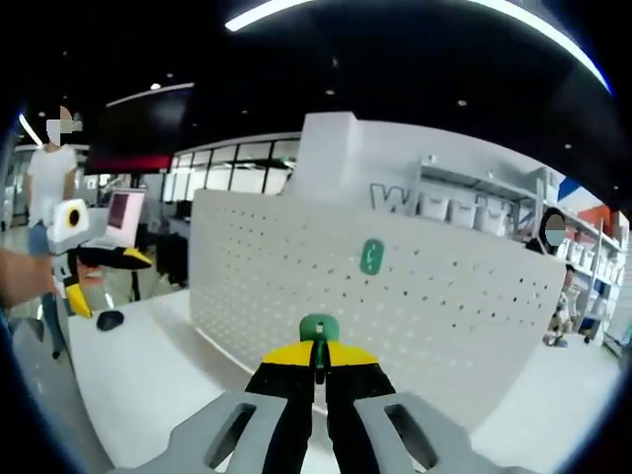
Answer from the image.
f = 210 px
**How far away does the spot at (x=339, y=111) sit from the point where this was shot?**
About 2.489 meters.

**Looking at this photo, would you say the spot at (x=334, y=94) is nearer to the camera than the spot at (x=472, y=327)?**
No.

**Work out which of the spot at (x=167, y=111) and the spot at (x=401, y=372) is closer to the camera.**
The spot at (x=401, y=372).

